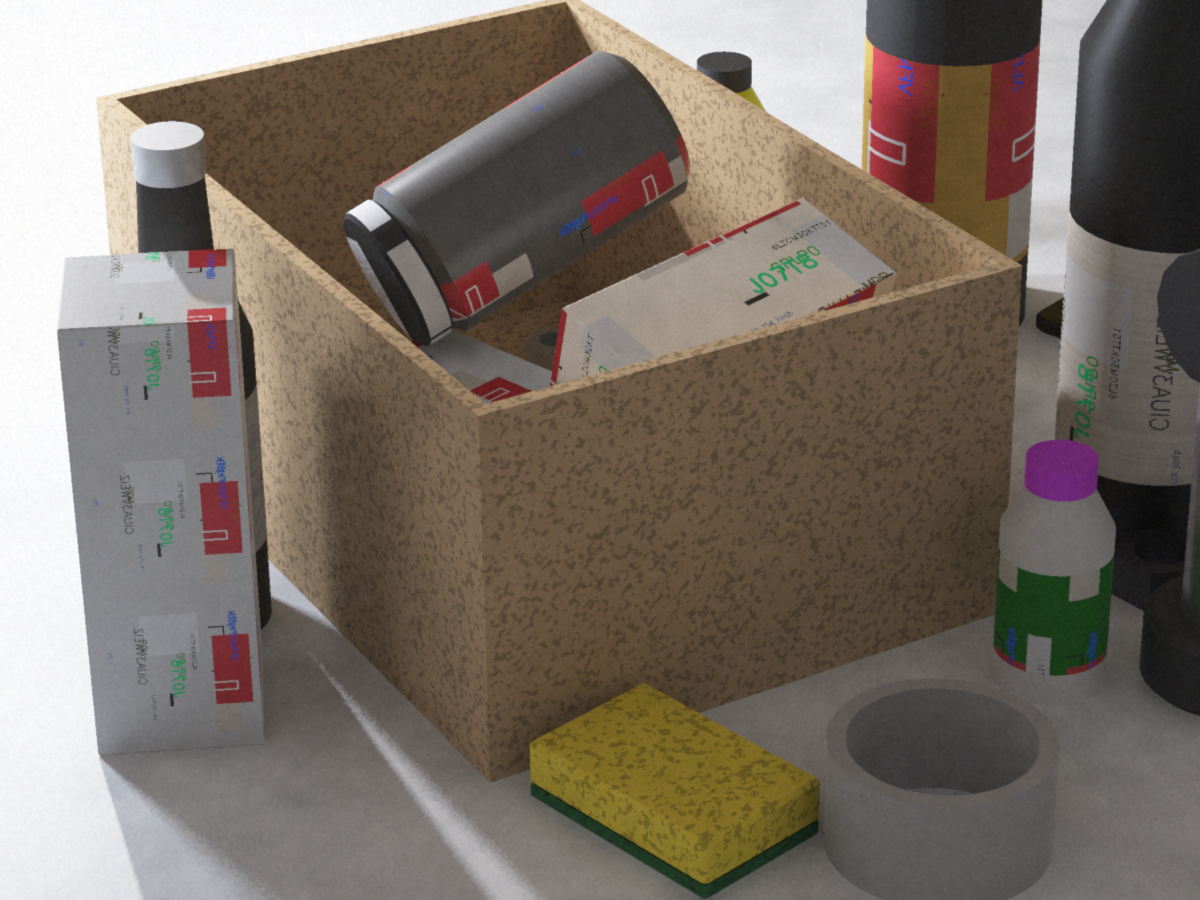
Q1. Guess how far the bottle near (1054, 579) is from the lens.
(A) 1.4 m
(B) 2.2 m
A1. A

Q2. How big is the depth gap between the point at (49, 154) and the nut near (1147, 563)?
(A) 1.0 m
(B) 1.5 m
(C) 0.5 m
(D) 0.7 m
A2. C

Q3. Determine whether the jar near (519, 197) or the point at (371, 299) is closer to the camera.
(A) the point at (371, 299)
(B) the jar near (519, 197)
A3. B

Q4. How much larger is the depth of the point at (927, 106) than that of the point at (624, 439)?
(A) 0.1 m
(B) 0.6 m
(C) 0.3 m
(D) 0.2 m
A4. C

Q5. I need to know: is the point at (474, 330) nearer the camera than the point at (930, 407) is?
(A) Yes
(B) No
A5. B

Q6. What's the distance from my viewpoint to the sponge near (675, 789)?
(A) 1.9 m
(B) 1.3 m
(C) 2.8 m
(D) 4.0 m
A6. B

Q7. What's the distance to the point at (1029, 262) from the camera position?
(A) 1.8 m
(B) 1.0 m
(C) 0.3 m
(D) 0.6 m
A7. A

